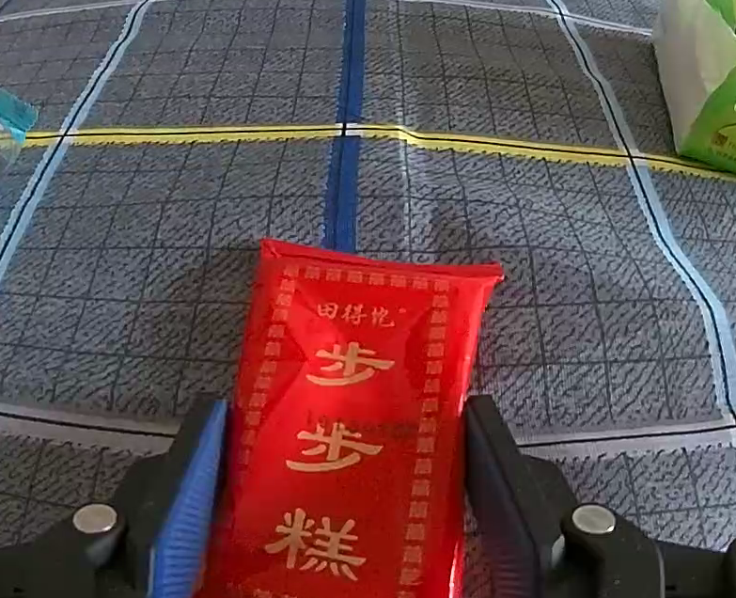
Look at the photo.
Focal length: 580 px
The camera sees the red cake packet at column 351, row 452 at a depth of 11.1 cm.
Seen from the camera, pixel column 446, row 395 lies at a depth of 11.7 cm.
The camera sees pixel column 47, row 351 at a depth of 13.4 cm.
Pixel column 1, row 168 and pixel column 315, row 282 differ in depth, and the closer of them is pixel column 315, row 282.
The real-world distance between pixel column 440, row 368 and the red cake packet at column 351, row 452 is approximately 2.6 cm.
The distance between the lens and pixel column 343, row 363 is 12.1 cm.
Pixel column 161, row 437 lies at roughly 12.3 cm from the camera.
